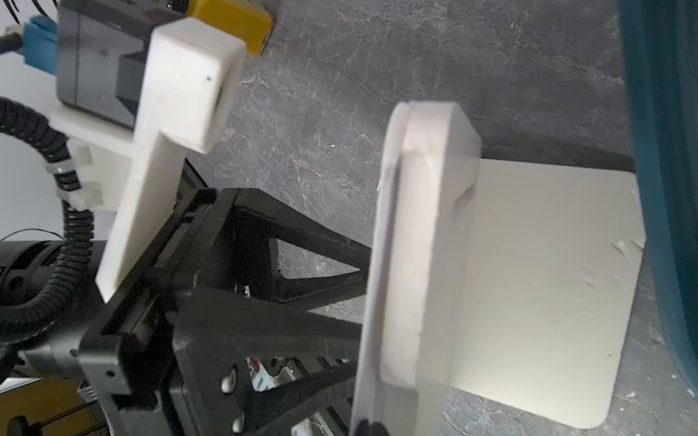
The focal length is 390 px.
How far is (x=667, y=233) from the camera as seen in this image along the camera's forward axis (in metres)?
0.167

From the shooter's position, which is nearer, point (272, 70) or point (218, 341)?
point (218, 341)

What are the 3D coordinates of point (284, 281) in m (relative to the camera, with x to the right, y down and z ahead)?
(-0.035, 0.031, 0.203)

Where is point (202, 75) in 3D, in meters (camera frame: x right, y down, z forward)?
(-0.041, -0.037, 0.106)

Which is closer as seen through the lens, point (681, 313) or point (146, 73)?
point (146, 73)

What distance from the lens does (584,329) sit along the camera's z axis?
0.813 feet

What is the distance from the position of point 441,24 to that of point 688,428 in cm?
27.3

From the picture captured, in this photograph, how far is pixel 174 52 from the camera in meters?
0.104

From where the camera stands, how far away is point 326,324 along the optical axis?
137 mm

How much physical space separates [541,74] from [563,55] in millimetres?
15

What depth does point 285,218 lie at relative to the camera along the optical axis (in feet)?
0.586

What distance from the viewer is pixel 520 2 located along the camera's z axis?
25.9cm

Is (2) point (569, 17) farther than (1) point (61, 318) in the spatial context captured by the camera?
Yes

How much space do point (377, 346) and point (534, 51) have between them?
238mm

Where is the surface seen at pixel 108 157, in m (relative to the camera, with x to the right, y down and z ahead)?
(-0.083, -0.019, 0.129)

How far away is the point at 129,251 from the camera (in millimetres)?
129

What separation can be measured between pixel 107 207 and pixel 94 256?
0.022 metres

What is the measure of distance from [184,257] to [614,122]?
0.241 meters

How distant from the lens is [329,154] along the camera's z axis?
361 mm

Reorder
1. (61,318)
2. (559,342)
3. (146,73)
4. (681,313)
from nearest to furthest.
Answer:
(146,73)
(61,318)
(681,313)
(559,342)

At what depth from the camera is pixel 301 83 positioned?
1.234ft

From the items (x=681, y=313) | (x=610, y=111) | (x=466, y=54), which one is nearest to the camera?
(x=681, y=313)

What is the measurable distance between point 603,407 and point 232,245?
0.236m
